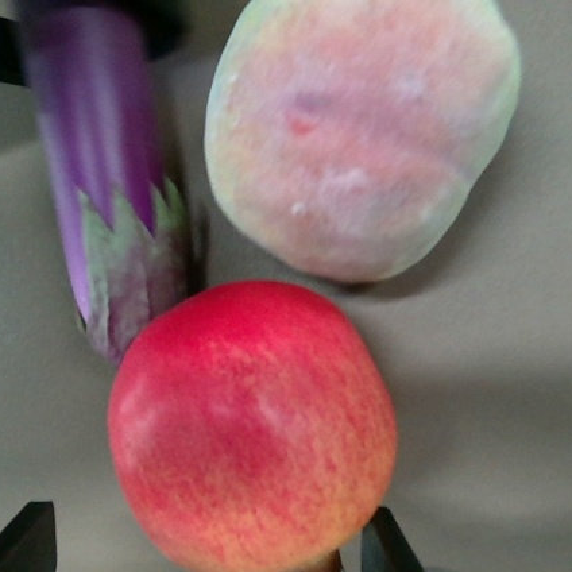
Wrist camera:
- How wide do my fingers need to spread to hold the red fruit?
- For the red fruit, the width is 7.1 centimetres.
